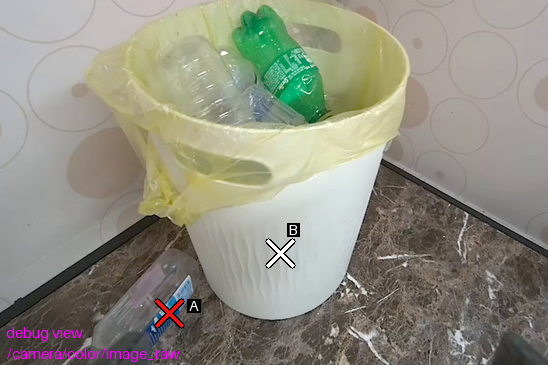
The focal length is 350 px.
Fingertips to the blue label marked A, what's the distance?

387 millimeters.

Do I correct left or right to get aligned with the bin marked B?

Left.

